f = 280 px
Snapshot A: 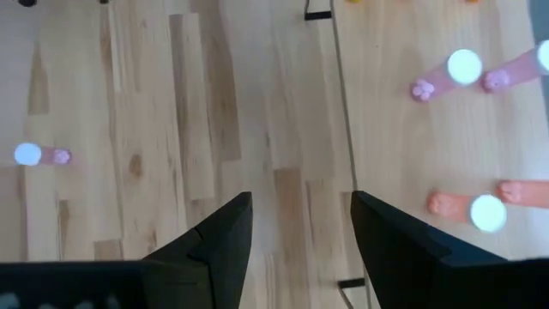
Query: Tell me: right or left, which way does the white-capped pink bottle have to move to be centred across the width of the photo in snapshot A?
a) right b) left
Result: a
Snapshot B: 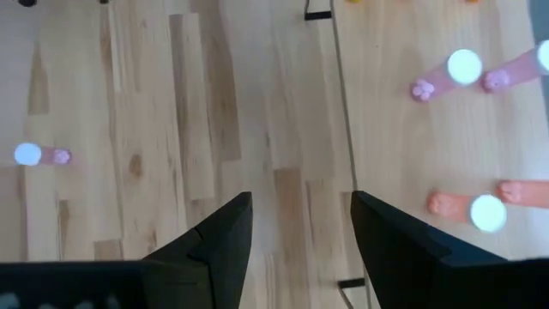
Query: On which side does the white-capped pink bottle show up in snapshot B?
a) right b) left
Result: b
